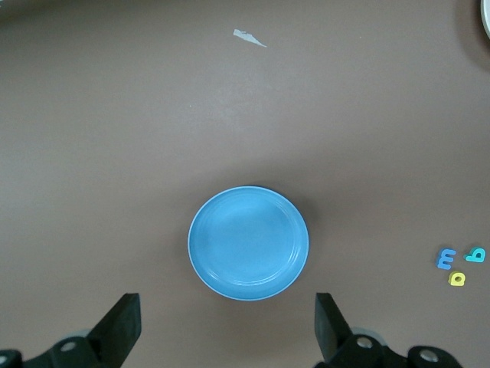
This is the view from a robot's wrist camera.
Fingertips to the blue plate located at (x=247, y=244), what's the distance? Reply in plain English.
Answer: The gap from the gripper tips to the blue plate is around 13 inches.
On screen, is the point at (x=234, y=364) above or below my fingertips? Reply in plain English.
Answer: The point at (x=234, y=364) appears below the fingertips in the picture.
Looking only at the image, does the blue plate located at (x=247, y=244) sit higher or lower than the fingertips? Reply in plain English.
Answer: The blue plate located at (x=247, y=244) is higher in the image.
